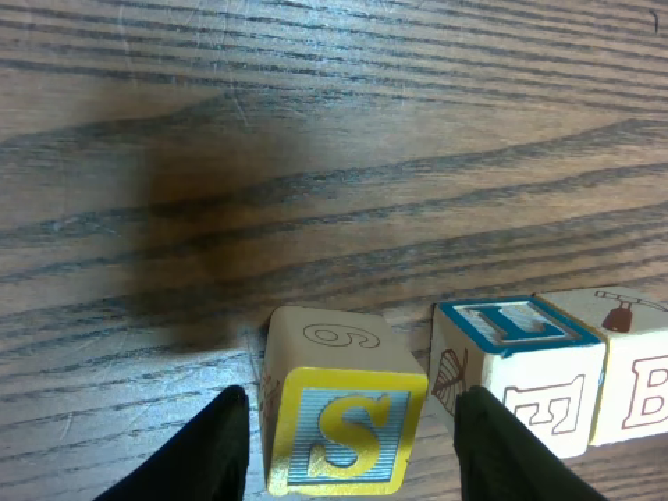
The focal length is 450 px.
- Question for the scene: gripper goes 3 cm ahead in its facing direction — is the whitish block at pixel column 658, row 338 still beyond it? Reply YES or NO.
= NO.
- Relative to the gripper, how far over to the left or right is the whitish block at pixel column 658, row 338 in cm? Number only. Count right as positive.
= +7.3
- Please find the distance between the yellow-faced block at pixel column 345, row 382 and the gripper's fingertips. [cm] Number only.
= 1.3
